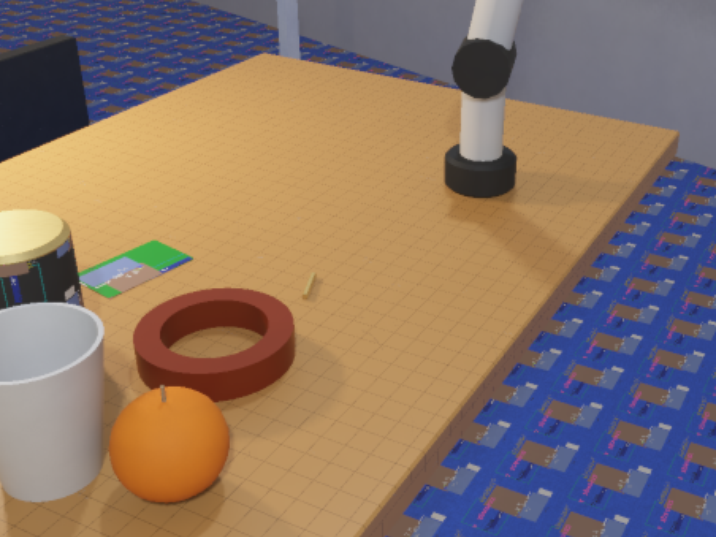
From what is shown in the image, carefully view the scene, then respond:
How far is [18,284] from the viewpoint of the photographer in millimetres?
631

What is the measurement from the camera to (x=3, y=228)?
656 mm

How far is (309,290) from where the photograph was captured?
78.6cm

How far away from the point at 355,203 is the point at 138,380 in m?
0.318

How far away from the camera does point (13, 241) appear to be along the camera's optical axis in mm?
640

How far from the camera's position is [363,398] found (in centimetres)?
66.5

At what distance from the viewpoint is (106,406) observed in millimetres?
667

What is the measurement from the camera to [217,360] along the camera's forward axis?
2.191 feet

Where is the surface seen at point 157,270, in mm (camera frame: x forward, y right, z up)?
(826, -166, -1)

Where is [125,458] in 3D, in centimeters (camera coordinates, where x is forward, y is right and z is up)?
(55.4, -12.8, -10.5)

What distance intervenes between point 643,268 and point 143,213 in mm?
2010

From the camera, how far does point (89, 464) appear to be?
1.950ft

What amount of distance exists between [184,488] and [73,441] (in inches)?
2.79

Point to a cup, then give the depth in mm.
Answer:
[37, 414], 549 mm
